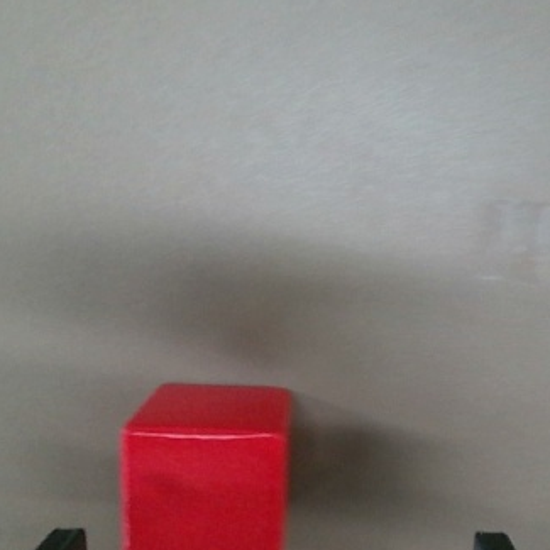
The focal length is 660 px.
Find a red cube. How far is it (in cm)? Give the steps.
Pixel: (207, 478)
Edges: (121, 478), (288, 483)
Apparent span = sqrt((288 - 121)**2 + (483 - 478)**2) = 167 px
Actual span ~ 4.6 cm
Distance = focal length * actual span / apparent span = 660 * 4.6 / 167 = 18.2 cm
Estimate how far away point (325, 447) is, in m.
0.24
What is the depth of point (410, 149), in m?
0.23
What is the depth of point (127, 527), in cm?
18.3
